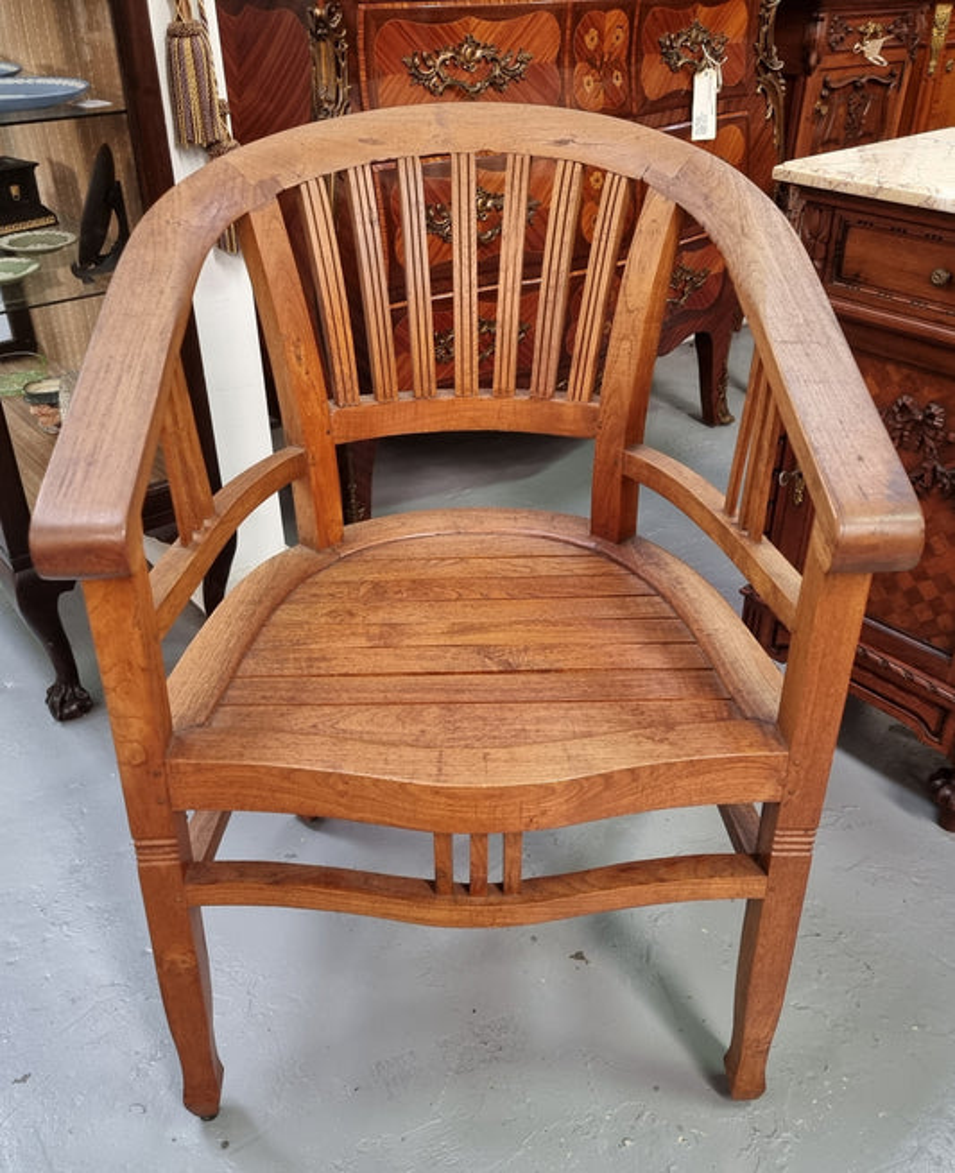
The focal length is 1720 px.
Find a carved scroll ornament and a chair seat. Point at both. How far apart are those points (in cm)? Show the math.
Carved scroll ornament: pixel (466, 63), depth ≈ 208.8 cm
Chair seat: pixel (464, 683), depth ≈ 144.7 cm
Gap across the image ≈ 71.7 cm
Depth gap = 208.8 - 144.7 = 64.1 cm
Straight-line distance = √(gap across the image² + depth gap²) = √(71.7² + 64.1²) = 96.2 cm
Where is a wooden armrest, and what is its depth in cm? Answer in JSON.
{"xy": [819, 393], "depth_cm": 129.5}
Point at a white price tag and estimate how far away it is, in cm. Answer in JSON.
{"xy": [705, 104], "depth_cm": 234.2}
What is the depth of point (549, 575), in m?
1.602
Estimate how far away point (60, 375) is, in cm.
199.7
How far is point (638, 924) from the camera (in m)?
1.781
